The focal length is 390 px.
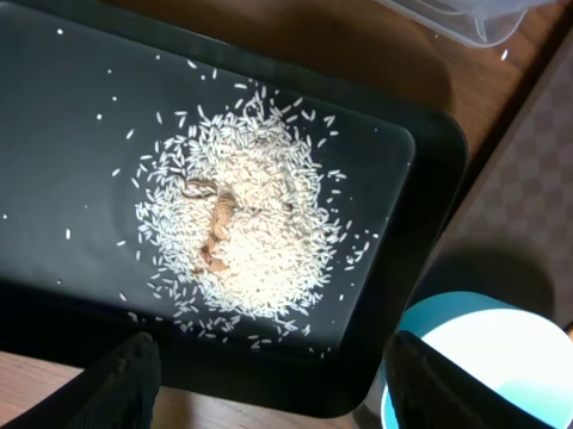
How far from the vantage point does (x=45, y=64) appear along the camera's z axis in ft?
0.66

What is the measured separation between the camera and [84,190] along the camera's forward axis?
0.22 m

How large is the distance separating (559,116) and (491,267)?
0.10 m

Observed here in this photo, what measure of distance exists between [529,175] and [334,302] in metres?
0.14

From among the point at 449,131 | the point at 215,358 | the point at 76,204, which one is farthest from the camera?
the point at 215,358

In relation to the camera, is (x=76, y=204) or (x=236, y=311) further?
(x=236, y=311)

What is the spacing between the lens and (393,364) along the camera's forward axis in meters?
0.08

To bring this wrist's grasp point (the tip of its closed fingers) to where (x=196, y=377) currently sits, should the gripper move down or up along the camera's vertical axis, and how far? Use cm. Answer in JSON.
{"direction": "down", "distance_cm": 6.3}

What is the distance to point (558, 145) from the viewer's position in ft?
0.79

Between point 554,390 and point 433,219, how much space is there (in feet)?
0.45

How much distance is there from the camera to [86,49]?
0.20m

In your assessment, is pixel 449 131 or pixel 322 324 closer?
pixel 449 131

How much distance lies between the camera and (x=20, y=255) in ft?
0.74

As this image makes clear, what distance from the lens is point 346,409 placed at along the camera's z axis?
23.2 cm

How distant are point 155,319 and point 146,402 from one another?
172mm

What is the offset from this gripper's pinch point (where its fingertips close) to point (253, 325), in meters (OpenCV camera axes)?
(-0.017, 0.040, 0.159)

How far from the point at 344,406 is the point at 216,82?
203 mm

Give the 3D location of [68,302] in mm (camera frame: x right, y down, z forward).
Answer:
(-138, 56, 238)

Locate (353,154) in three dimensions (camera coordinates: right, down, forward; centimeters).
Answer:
(3.9, -3.5, 22.9)

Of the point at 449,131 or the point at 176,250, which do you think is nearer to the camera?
the point at 449,131

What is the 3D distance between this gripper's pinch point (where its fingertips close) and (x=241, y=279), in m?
0.15

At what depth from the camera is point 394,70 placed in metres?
0.22

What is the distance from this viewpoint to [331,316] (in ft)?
0.85

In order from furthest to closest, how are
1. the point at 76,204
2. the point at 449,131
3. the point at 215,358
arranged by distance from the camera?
the point at 215,358 → the point at 76,204 → the point at 449,131

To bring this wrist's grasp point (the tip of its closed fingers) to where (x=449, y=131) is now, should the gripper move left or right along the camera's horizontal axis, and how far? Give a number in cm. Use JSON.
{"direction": "right", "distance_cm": 8.7}

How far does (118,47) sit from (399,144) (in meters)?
0.17

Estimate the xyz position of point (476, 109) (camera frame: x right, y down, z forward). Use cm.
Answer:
(11.1, -6.2, 23.2)
